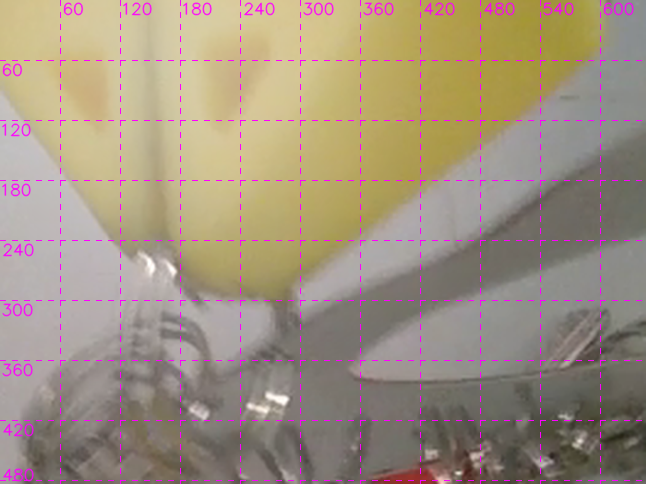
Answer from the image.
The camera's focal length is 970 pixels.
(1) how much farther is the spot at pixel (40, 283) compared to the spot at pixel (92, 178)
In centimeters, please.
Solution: 19.3cm
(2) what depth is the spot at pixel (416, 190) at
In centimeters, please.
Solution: 7.8cm
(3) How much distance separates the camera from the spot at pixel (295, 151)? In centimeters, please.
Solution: 6.4cm
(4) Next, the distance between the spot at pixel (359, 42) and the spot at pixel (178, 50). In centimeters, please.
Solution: 1.2cm
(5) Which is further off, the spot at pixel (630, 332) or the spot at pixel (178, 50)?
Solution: The spot at pixel (630, 332)
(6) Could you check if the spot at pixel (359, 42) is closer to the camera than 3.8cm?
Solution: No
